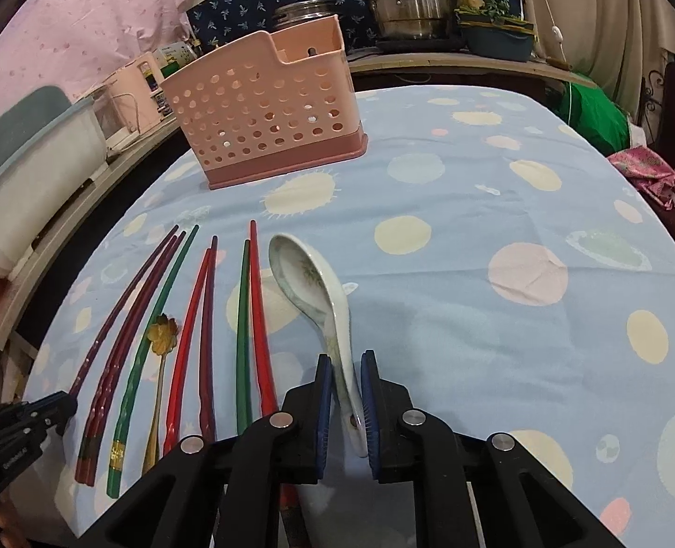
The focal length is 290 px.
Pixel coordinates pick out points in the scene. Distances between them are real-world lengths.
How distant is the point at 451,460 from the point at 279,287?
0.453 ft

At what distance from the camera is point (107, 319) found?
0.668 feet

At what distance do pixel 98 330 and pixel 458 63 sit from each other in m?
0.836

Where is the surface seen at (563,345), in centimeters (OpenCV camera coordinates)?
(10.5, 3.2, 10.2)

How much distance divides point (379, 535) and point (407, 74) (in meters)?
0.846

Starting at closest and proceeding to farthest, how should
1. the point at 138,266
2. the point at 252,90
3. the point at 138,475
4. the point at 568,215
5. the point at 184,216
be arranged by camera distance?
the point at 138,475, the point at 568,215, the point at 252,90, the point at 138,266, the point at 184,216

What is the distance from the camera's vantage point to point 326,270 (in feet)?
0.487

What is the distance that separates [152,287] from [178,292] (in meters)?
0.039

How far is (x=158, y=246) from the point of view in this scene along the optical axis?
25.8 centimetres

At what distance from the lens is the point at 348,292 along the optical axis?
0.156 meters

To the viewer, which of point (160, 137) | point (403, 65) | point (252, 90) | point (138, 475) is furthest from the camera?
point (403, 65)

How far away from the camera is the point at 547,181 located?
181 millimetres

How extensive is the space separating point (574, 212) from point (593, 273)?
0.059m

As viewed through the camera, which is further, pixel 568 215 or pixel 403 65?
pixel 403 65

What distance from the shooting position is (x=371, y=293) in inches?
5.97

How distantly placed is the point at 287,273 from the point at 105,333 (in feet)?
0.608

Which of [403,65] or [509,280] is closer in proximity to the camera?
[509,280]

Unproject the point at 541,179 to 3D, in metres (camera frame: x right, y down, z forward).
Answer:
(0.163, -0.080, 0.184)

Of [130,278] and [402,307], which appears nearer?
[402,307]

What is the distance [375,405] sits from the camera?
0.078 m

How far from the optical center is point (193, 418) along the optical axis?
126mm

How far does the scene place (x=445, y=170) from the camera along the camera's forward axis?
21.2 cm

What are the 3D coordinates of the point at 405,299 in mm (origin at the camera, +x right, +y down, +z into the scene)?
(34, 13, 144)
